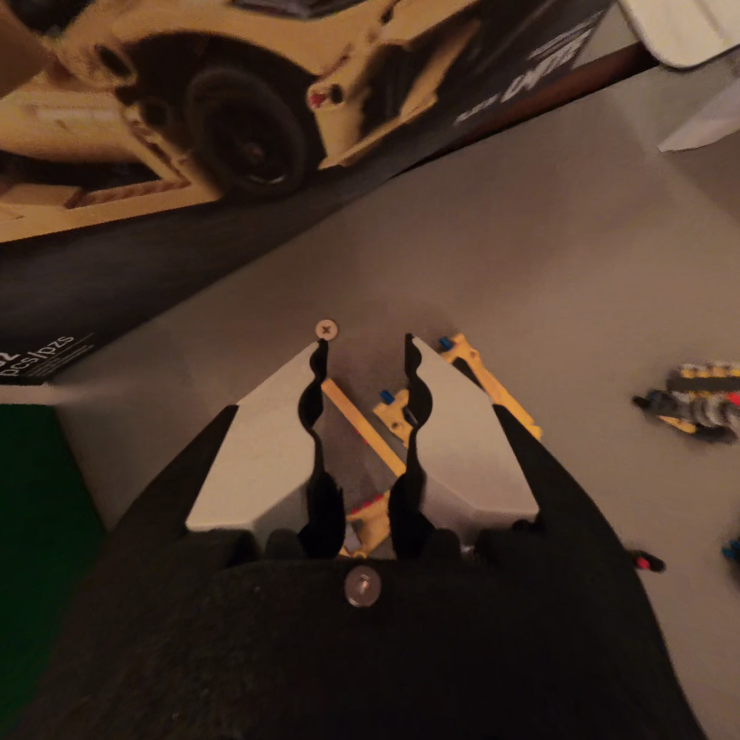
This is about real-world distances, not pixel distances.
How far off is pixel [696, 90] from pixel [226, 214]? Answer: The Euclidean distance from pixel [226, 214] to pixel [696, 90] measures 0.334 meters.
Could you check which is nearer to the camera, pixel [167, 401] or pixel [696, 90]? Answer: Pixel [167, 401] and pixel [696, 90] differ in depth, and the closer of them is pixel [167, 401].
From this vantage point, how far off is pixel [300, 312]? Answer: In this image, the depth of pixel [300, 312] is roughly 0.192 meters.
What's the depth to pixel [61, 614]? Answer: Looking through the camera, pixel [61, 614] is about 0.133 meters away.
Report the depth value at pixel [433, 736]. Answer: Relative to the camera, pixel [433, 736] sits at a depth of 0.037 meters.
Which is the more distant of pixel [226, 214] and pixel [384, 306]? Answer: Ranking pixel [226, 214] and pixel [384, 306] by depth, the farther comes out as pixel [384, 306].
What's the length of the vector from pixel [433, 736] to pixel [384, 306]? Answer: The vector from pixel [433, 736] to pixel [384, 306] has a length of 0.181 meters.
